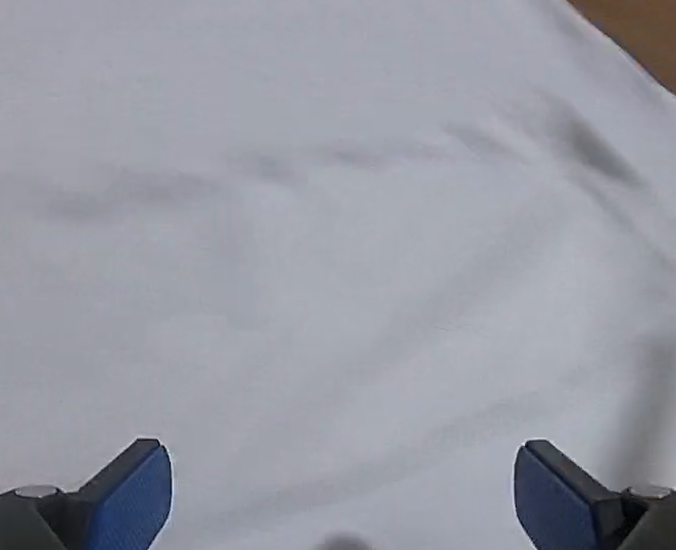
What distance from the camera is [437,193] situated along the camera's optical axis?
11.35 inches

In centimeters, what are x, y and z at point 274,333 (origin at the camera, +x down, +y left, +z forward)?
(1.8, 2.0, 24.0)

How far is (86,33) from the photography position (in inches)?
13.00

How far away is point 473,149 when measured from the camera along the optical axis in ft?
1.01

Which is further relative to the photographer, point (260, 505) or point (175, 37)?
point (175, 37)

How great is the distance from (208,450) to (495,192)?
15.1cm

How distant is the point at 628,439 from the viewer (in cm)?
23.0

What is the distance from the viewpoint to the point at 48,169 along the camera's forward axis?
275 millimetres

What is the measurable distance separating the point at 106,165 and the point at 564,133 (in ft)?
0.63

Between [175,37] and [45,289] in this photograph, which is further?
[175,37]

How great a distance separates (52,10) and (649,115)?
0.29 m

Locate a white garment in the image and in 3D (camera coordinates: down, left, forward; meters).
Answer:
[118, 157], at (-0.046, 0.084, 0.283)

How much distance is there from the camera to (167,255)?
0.836ft

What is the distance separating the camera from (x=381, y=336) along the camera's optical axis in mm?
244

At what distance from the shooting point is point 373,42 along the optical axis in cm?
34.9

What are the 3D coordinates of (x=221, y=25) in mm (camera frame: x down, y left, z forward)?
(-118, 55, 344)

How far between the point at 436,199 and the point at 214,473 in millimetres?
136
